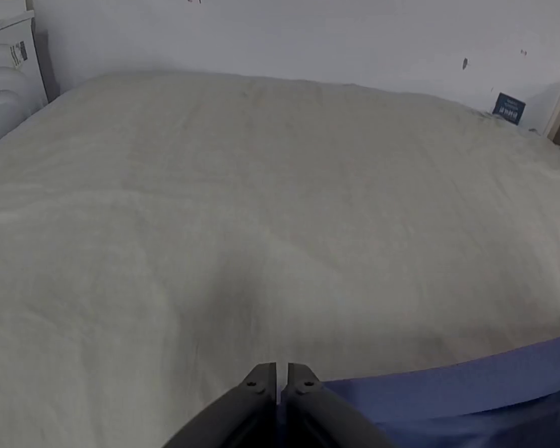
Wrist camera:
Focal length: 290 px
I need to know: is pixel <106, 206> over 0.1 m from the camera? Yes
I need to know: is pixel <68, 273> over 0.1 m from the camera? Yes
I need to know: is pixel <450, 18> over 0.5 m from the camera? Yes
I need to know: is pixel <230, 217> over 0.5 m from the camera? No
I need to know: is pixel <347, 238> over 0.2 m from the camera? Yes
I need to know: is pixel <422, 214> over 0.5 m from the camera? No
